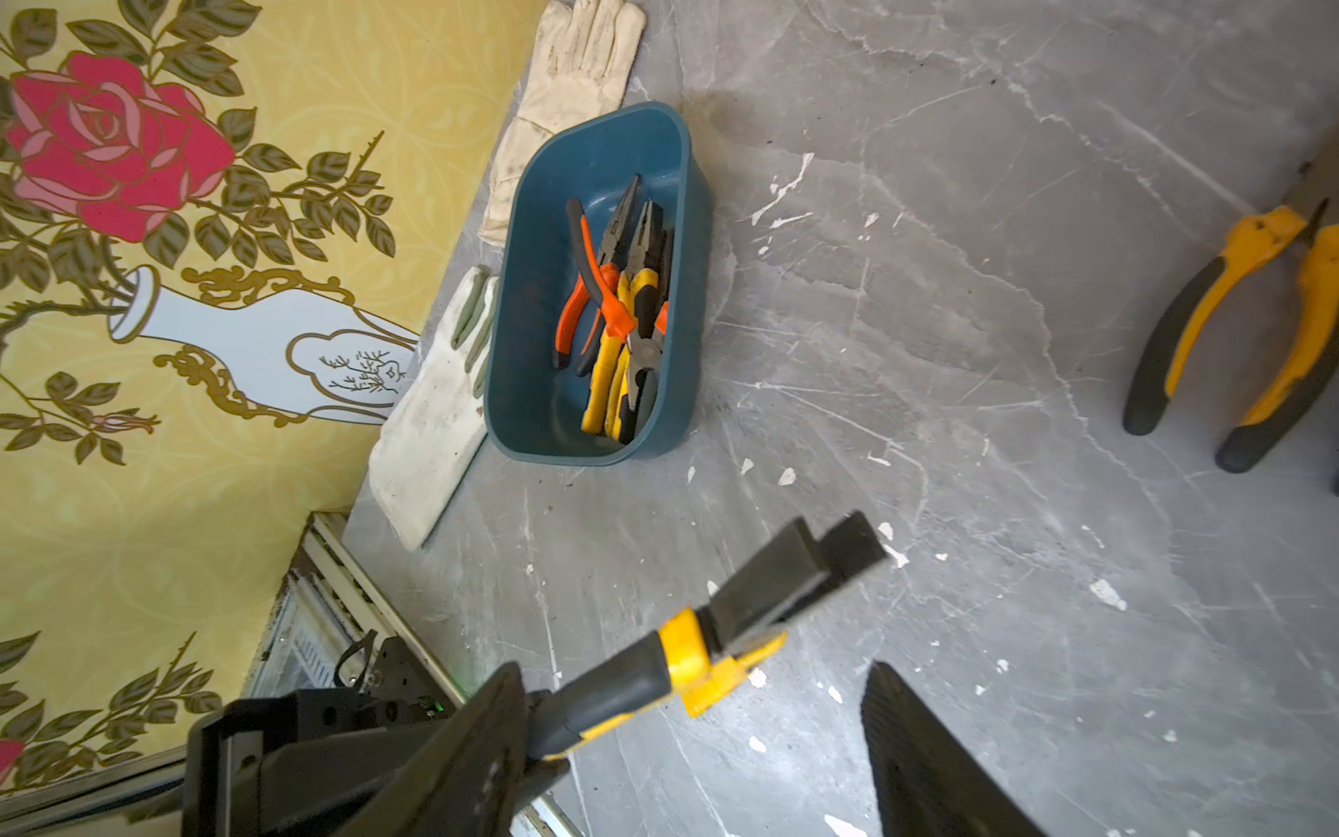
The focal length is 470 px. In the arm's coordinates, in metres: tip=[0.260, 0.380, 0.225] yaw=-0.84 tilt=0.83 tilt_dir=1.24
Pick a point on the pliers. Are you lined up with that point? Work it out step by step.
Pliers: pixel (616, 231)
Spot straight below the gripper: (857, 593)
Error right in the picture ≈ -0.161 m
Error up in the picture ≈ 0.256 m
Picture right, in the arm's axes = (cos(yaw), sin(yaw)) = (cos(-0.84), sin(-0.84)) = (0.667, -0.745)
Picture up, in the arm's axes = (-sin(yaw), cos(yaw)) = (0.745, 0.667)
Move = error right · picture right + error up · picture up = -0.161 · (0.667, -0.745) + 0.256 · (0.745, 0.667) = (0.083, 0.291) m
Goal = tip + move = (0.260, 0.380) + (0.083, 0.291) = (0.343, 0.671) m
Distance to move = √(0.083² + 0.291²) = 0.303 m
Lined up (within 0.02 m)? 0.303 ≥ 0.02, so no
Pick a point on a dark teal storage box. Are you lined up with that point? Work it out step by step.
Dark teal storage box: pixel (588, 164)
Spot straight below the gripper: (857, 593)
Error right in the picture ≈ -0.178 m
Error up in the picture ≈ 0.307 m
Picture right, in the arm's axes = (cos(yaw), sin(yaw)) = (cos(-0.84), sin(-0.84)) = (0.667, -0.745)
Picture up, in the arm's axes = (-sin(yaw), cos(yaw)) = (0.745, 0.667)
Move = error right · picture right + error up · picture up = -0.178 · (0.667, -0.745) + 0.307 · (0.745, 0.667) = (0.110, 0.337) m
Goal = tip + move = (0.260, 0.380) + (0.110, 0.337) = (0.370, 0.717) m
Distance to move = √(0.110² + 0.337²) = 0.354 m
Lined up (within 0.02 m)? 0.354 ≥ 0.02, so no
